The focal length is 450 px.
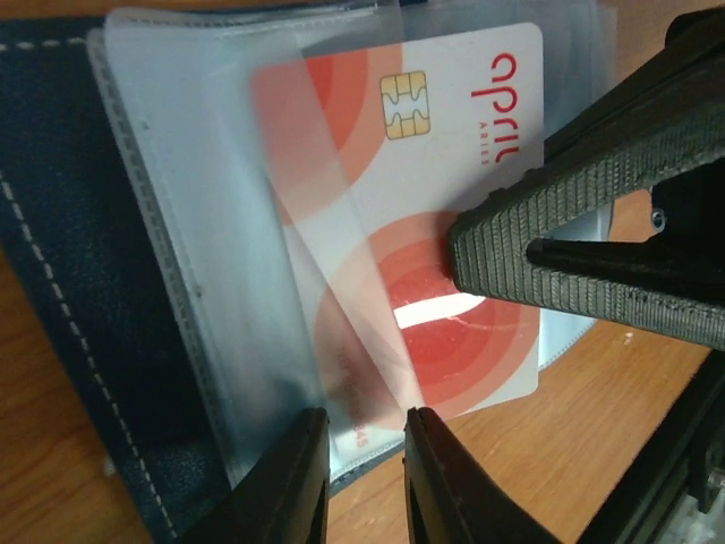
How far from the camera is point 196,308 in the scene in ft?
0.250

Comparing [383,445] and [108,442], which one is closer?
[108,442]

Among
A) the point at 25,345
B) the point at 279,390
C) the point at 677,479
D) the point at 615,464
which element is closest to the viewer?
the point at 25,345

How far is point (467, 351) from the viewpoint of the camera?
0.351 feet

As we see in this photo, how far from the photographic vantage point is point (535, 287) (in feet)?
0.300

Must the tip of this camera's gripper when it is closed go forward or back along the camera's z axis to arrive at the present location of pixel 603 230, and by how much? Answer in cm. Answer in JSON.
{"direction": "forward", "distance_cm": 2.0}

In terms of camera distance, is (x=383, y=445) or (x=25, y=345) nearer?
(x=25, y=345)

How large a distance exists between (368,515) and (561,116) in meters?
0.118

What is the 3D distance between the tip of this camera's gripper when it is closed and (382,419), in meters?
0.008

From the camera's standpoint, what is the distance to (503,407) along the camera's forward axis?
148 mm

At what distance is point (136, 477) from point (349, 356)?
0.150ft

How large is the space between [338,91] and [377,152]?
1.3cm

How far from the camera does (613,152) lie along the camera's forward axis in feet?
0.255

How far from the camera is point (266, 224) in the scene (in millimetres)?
80

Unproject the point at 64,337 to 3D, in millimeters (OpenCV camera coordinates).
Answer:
(-46, 10, 69)

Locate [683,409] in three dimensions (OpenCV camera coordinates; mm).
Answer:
(198, 83, 268)

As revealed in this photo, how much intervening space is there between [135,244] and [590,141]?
83 millimetres

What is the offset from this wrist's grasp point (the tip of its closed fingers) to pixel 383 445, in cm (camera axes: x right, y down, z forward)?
(0.4, 0.6, 1.0)

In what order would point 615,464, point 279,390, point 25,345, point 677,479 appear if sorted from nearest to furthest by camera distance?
point 25,345 < point 279,390 < point 615,464 < point 677,479

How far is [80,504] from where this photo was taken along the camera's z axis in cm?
7.6

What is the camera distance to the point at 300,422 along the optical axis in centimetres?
8.4

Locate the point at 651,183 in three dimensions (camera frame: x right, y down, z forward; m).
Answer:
(0.052, -0.016, 0.078)

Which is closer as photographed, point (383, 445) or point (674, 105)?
point (674, 105)

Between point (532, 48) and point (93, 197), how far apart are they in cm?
8.0

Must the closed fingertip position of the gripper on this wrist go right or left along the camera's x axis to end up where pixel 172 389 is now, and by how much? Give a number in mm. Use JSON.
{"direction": "left", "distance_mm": 34}

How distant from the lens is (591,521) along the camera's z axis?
21.6 centimetres

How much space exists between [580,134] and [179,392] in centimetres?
9.3
